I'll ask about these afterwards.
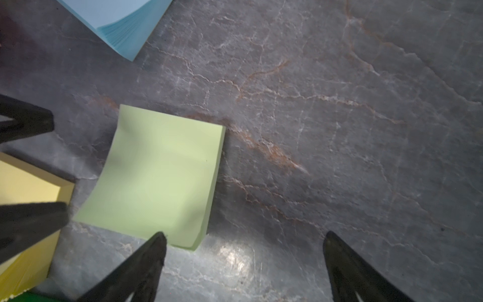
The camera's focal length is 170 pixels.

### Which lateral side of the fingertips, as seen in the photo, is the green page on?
Left

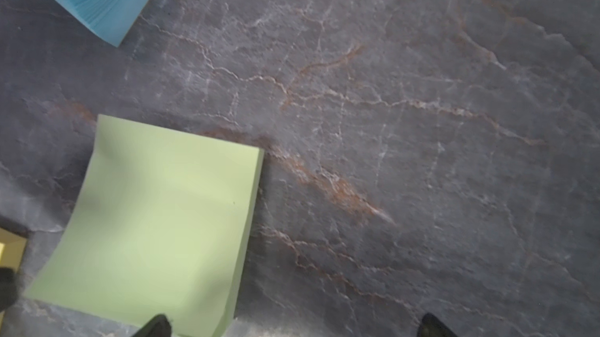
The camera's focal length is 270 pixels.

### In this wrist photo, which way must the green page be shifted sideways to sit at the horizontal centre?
Right

